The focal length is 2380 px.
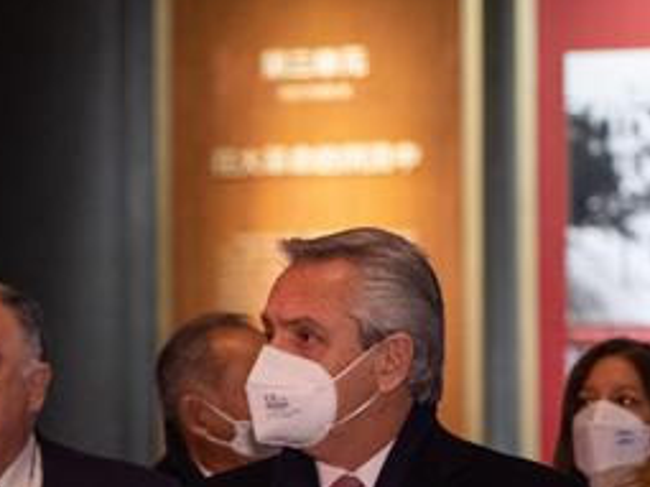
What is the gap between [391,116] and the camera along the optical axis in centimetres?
846

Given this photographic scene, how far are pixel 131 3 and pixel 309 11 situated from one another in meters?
0.94

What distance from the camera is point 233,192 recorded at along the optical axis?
866 cm

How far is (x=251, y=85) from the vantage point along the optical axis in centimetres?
863

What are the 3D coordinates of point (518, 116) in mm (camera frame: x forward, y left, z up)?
(8485, -689, 453)

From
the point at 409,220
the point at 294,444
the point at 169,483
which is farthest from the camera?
the point at 409,220

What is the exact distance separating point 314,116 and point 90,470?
386 cm

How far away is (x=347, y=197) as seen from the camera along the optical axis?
850cm

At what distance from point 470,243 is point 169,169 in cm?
116

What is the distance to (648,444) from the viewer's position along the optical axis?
6063 millimetres

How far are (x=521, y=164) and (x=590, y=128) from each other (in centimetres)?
27

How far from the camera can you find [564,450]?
20.0 feet

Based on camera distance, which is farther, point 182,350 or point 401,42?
point 401,42

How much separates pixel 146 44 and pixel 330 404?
18.5ft

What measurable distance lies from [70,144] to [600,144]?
6.78ft

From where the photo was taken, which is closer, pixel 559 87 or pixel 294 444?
pixel 294 444

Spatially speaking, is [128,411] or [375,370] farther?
[128,411]

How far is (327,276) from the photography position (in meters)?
3.74

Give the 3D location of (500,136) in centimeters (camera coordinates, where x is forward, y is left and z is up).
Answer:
(877, -65, 39)

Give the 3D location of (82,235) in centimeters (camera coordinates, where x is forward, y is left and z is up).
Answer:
(910, 92, 3)

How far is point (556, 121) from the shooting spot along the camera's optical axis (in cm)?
848

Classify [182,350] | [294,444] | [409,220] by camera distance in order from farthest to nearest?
[409,220] > [182,350] > [294,444]

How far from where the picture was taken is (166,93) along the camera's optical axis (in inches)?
342
